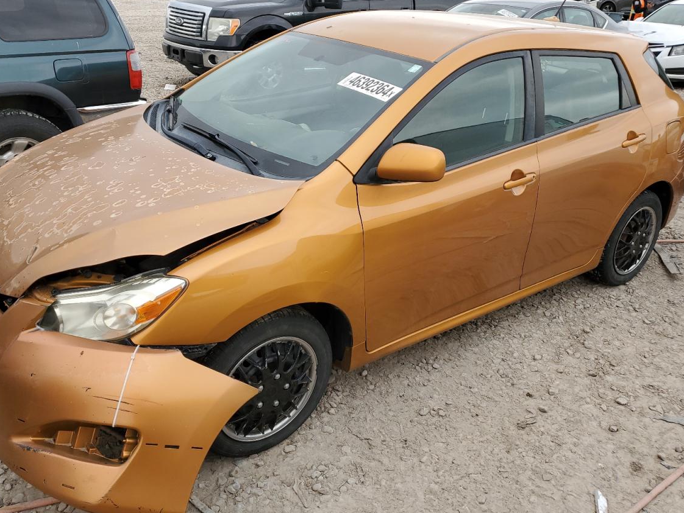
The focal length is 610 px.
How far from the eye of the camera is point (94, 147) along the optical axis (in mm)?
2888

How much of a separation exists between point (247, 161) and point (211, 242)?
54 centimetres

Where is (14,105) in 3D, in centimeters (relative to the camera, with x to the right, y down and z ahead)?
(-250, -116, 459)

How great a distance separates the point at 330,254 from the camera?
2.46 metres

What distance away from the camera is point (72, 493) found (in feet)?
6.34

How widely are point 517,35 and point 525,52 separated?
0.10 m

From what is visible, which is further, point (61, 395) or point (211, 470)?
point (211, 470)

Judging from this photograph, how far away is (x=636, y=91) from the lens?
3.83m

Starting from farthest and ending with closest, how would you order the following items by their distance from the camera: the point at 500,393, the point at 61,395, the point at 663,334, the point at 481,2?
the point at 481,2
the point at 663,334
the point at 500,393
the point at 61,395

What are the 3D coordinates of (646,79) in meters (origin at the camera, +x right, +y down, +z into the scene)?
(1.93, -1.12, 3.91)

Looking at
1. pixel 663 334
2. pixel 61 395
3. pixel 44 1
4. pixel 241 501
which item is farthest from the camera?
pixel 44 1

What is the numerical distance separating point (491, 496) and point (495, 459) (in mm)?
227

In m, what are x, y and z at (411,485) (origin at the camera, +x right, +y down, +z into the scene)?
(0.30, 0.98, 2.63)

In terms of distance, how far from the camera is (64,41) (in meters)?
4.72

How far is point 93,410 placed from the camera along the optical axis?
1.93m

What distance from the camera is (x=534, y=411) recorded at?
314 cm

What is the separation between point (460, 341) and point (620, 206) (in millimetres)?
1330

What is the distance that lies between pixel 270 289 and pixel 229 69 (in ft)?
5.76

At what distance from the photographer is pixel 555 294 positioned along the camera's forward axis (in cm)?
427

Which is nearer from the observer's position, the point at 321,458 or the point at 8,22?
the point at 321,458

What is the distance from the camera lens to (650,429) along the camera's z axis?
3088mm

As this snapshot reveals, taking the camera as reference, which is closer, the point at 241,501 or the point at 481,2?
the point at 241,501

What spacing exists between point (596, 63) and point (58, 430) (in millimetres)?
3388
